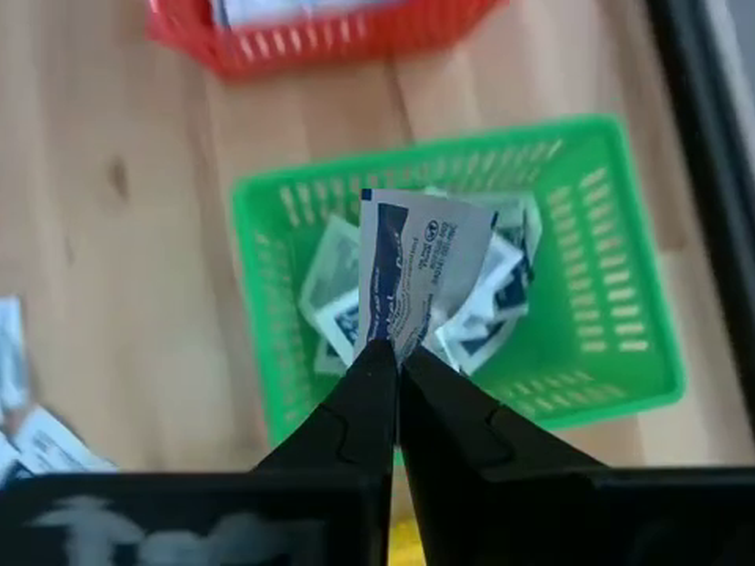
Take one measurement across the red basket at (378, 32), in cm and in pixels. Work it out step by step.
Physical span ≈ 13.7 cm
Edge pixels: (154, 39), (458, 39)
Span in pixels = 458 - 154 = 304 px
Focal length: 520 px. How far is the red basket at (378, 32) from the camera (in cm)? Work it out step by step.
Depth = focal length × physical span / span in pixels = 520 × 13.7 / 304 = 23.4 cm
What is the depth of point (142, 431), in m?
0.236
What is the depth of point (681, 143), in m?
0.255
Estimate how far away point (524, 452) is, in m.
0.062
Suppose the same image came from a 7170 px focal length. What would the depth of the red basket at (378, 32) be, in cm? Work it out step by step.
Depth = focal length × physical span / span in pixels = 7170 × 13.7 / 304 = 323.1 cm
